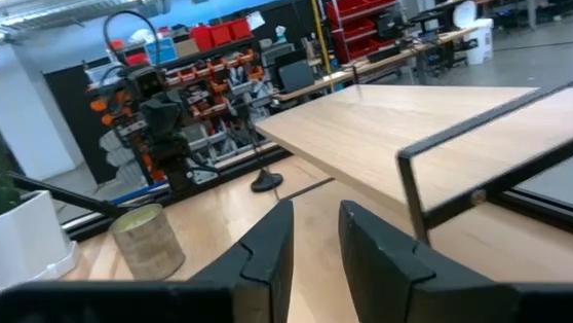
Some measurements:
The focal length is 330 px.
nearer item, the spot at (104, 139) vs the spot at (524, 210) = the spot at (524, 210)
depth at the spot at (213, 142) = 2.4 m
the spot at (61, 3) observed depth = 4.1 m
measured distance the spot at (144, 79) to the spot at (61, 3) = 4.8 m
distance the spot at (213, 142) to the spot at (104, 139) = 1.0 m
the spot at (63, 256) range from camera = 0.6 m
